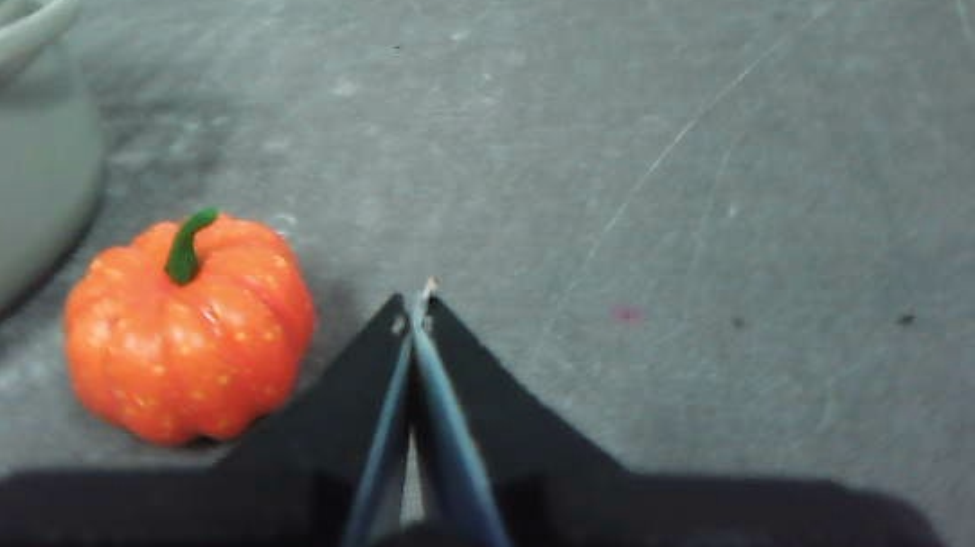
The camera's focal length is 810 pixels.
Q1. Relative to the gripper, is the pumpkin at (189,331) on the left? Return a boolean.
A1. true

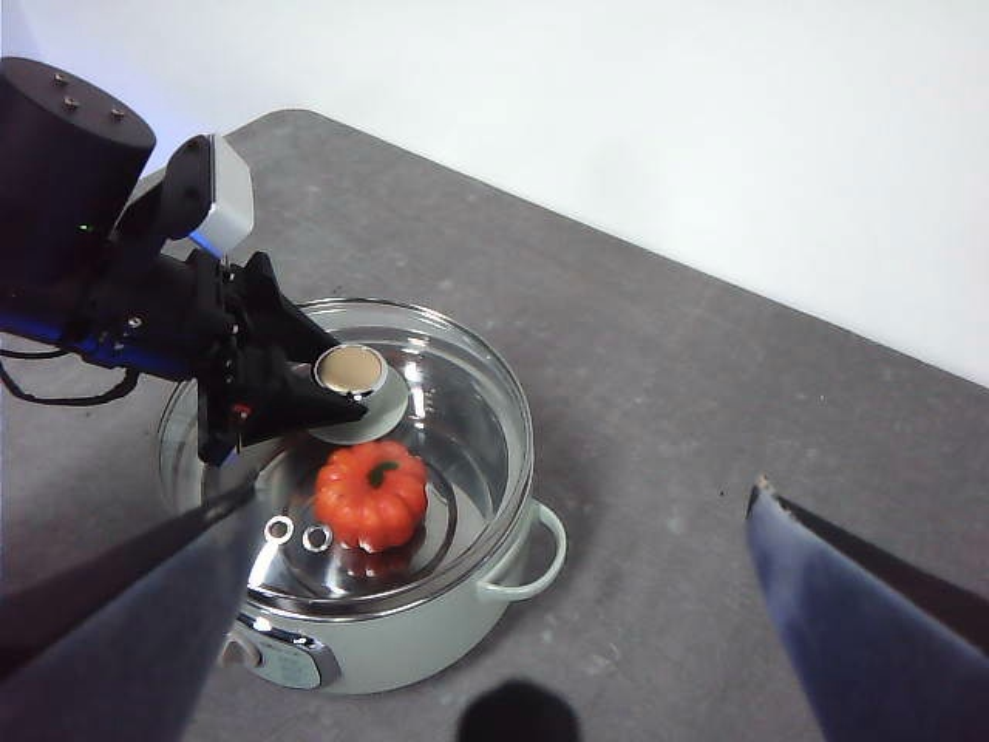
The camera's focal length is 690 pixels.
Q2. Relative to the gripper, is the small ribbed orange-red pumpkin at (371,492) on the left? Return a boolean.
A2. true

